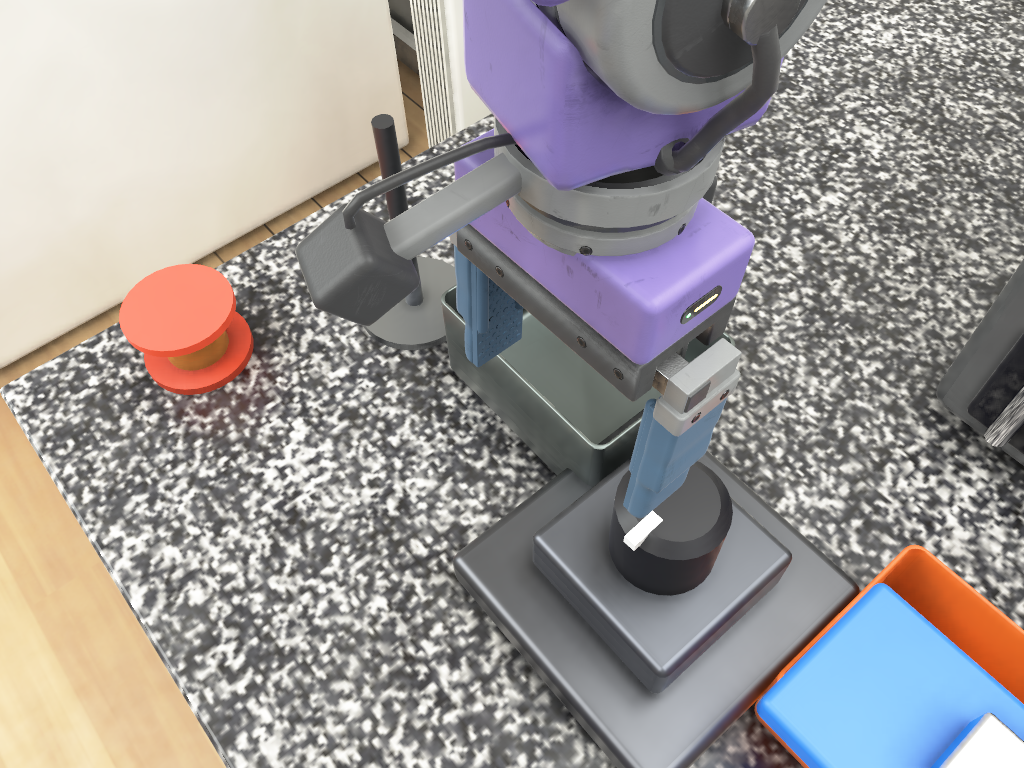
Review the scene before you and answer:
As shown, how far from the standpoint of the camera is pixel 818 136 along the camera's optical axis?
0.881 meters

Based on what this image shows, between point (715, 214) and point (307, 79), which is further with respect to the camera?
point (307, 79)

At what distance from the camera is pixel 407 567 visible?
0.630m

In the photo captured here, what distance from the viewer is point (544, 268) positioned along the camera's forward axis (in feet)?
0.951

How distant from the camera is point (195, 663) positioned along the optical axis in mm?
595

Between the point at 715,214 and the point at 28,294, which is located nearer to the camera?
the point at 715,214

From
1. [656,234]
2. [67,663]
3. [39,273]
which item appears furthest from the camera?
[39,273]

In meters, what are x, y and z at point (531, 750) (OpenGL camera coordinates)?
(0.013, -0.236, -0.558)

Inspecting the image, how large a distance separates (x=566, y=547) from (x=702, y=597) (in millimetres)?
88

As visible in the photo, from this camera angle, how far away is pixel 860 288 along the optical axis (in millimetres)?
768

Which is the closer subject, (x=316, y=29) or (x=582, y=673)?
(x=582, y=673)

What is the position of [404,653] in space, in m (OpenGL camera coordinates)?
(-0.074, -0.185, -0.595)

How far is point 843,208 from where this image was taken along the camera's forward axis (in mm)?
823

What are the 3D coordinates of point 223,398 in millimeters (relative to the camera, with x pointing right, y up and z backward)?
(-238, -12, -717)

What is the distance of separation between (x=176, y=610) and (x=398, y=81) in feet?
5.800

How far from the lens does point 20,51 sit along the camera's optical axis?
4.985ft

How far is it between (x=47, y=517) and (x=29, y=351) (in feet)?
1.408

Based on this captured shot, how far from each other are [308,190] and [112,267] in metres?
0.501

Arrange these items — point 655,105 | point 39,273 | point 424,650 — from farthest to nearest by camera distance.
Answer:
point 39,273 → point 424,650 → point 655,105

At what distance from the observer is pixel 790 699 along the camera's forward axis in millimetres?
433

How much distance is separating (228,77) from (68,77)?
0.321m

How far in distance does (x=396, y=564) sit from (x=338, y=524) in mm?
56

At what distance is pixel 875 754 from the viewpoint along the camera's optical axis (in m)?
0.417
